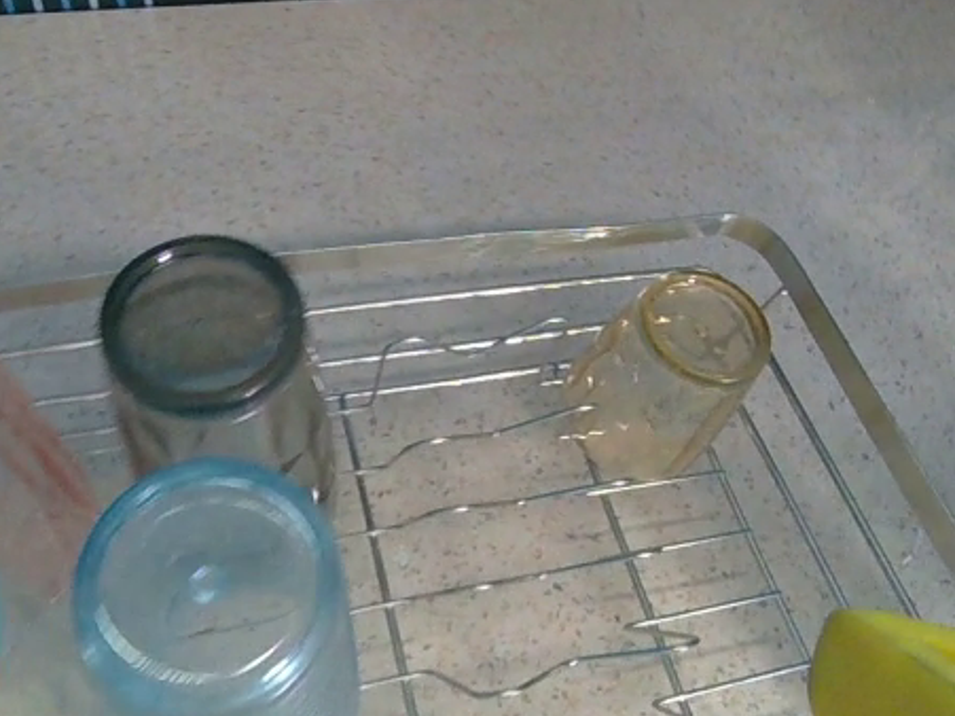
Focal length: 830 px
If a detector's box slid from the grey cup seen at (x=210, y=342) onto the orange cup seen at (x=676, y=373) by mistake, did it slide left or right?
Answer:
right
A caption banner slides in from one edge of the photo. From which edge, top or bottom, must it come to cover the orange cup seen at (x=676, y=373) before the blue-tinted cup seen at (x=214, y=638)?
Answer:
top
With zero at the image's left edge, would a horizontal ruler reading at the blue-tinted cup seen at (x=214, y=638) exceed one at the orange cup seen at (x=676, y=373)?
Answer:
no
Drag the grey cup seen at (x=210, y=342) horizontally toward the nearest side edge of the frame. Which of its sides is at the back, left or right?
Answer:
right
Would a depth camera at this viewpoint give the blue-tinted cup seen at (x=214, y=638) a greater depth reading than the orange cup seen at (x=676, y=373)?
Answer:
no
